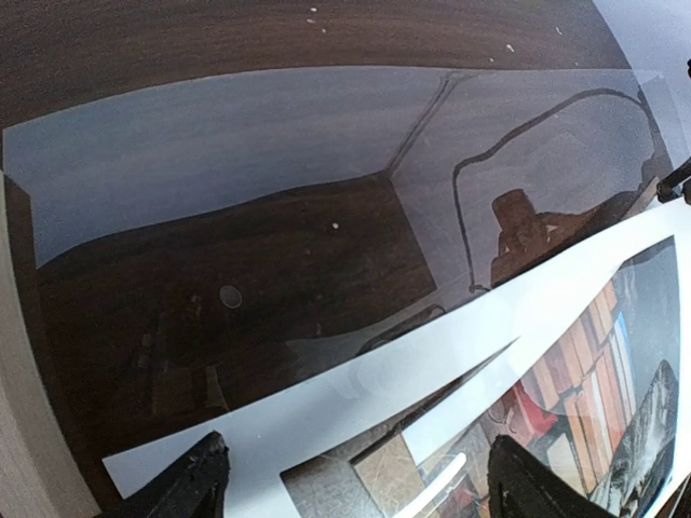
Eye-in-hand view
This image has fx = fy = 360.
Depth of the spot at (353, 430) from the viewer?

11.3 cm.

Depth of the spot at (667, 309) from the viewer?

25.1 cm.

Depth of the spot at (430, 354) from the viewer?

13.0 cm.

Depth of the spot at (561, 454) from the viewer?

15.8 cm.

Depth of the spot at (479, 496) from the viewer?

13.2 cm.

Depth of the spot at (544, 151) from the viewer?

18.3 cm.

